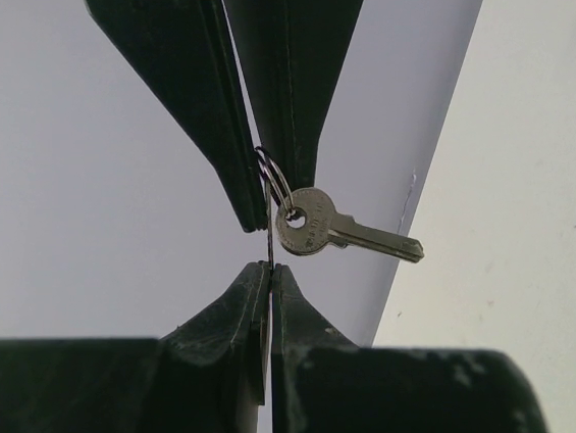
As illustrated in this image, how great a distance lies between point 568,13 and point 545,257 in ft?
0.639

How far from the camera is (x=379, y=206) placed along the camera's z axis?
23.87 inches

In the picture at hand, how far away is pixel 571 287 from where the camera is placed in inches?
8.94

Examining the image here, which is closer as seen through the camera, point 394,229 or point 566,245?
point 566,245

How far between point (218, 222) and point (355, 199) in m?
0.212

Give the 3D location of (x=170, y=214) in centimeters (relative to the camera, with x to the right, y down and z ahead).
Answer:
(-18.1, -0.2, 61.6)

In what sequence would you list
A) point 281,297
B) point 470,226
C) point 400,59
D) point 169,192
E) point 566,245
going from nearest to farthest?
point 281,297
point 566,245
point 470,226
point 400,59
point 169,192

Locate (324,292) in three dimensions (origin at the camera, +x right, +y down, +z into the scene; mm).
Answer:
(59, 122, 637)

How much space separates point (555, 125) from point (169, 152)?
1.583ft

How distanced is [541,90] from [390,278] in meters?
0.349

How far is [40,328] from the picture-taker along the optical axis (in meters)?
0.656

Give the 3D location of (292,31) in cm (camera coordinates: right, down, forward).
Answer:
(0.1, -4.2, 9.1)

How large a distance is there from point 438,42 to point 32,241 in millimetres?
680

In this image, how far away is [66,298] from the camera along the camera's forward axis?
645mm

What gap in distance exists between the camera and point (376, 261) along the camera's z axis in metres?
0.624

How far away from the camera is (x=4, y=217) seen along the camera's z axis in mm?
610

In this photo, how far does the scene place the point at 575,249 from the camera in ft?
0.763

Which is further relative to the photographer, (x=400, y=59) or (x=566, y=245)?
(x=400, y=59)

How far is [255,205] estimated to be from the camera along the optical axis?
0.119 m

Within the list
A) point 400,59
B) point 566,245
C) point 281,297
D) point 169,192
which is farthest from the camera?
point 169,192

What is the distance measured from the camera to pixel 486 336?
300 mm

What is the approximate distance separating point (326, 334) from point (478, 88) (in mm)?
452
